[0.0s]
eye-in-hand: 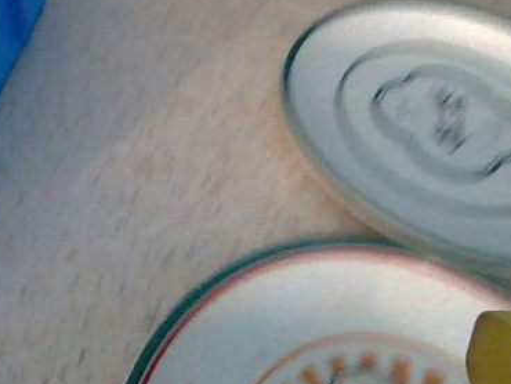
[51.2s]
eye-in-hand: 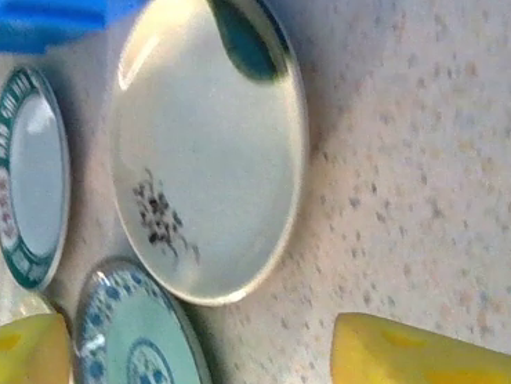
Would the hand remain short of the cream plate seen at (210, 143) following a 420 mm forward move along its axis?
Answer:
no
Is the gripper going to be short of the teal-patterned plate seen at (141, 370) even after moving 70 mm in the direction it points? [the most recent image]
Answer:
yes
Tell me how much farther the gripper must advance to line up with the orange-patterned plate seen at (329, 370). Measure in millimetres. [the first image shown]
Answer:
72 mm
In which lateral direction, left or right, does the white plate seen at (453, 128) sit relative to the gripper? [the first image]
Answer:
right
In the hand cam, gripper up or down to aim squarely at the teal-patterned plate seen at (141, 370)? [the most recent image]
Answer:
down
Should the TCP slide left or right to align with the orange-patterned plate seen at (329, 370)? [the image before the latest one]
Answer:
right
